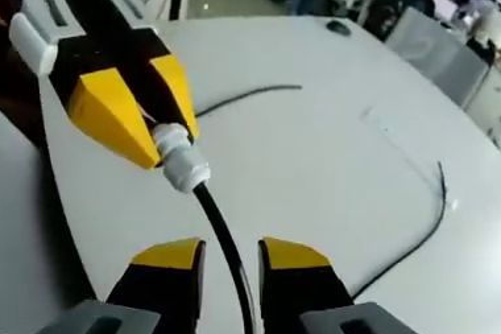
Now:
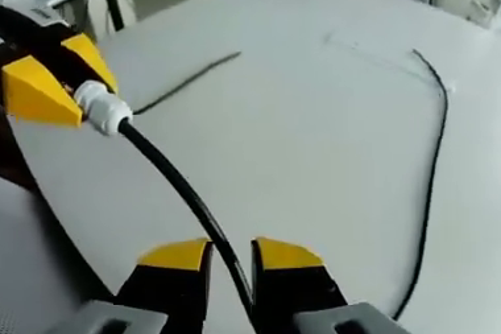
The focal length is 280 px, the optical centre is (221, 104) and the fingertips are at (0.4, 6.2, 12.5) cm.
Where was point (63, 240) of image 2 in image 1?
[55, 210]
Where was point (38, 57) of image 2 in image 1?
[123, 72]
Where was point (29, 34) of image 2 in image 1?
[115, 35]
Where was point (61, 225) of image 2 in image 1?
[60, 196]
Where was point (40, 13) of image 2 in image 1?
[128, 5]
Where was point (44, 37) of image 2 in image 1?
[131, 44]
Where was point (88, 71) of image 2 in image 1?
[174, 109]
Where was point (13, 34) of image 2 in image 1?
[98, 29]
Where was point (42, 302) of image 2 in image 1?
[18, 264]
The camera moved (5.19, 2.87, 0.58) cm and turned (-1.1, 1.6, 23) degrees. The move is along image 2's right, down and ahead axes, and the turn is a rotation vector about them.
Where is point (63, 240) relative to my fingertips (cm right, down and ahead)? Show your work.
In image 1: (55, 210)
Lens distortion: too large to triangulate
Depth ≈ 27.1 cm
Right of the camera ≈ -19.1 cm
Down from the camera ≈ 16.5 cm
Offset = (right, down, depth) - fingertips = (-19.1, 16.5, 27.1) - (0.4, 6.2, 12.5) = (-19.5, 10.3, 14.6) cm
Is that point where the fingertips would close? no
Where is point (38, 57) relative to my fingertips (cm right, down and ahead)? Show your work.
In image 1: (123, 72)
Lens distortion: too large to triangulate
Depth ≈ 14.7 cm
Right of the camera ≈ -11.4 cm
Down from the camera ≈ -3.0 cm
Offset = (right, down, depth) - fingertips = (-11.4, -3.0, 14.7) - (0.4, 6.2, 12.5) = (-11.8, -9.2, 2.2) cm
Is that point where the fingertips would close? no
